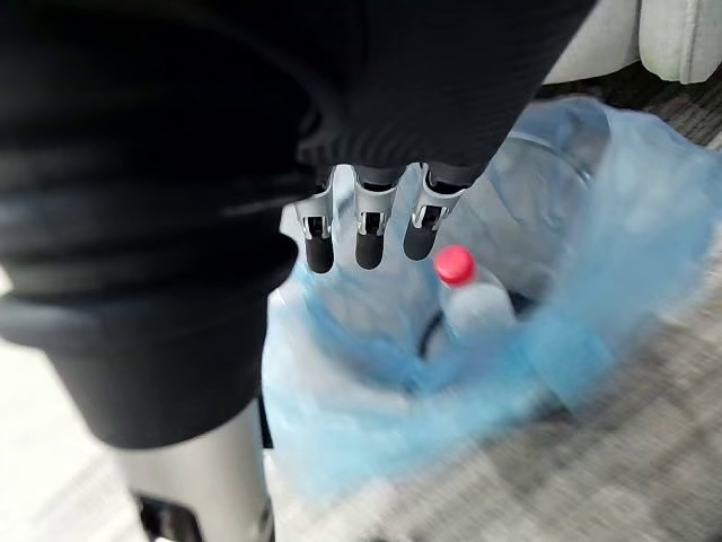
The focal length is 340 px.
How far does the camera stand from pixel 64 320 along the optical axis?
1.79 inches

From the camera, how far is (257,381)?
68 millimetres

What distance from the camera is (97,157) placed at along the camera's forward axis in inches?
1.60

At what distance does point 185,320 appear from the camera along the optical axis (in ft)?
0.165

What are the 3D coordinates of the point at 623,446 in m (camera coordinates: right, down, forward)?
(0.253, 0.150, 0.313)

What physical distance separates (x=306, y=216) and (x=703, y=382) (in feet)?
1.272

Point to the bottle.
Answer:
(465, 296)

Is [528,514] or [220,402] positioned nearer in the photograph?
[220,402]

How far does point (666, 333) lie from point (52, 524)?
3.204 feet

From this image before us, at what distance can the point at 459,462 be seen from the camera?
0.374m

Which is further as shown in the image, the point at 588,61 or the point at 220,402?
the point at 588,61

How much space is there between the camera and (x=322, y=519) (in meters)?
0.420

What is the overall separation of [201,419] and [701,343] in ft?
1.400

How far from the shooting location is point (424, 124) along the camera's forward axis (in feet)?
0.225

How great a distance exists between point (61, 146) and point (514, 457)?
1.375 ft

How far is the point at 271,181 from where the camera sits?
54 mm

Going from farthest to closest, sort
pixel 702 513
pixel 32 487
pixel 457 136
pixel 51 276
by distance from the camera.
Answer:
pixel 32 487
pixel 702 513
pixel 457 136
pixel 51 276

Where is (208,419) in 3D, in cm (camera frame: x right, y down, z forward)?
(-2.6, 2.4, 6.1)
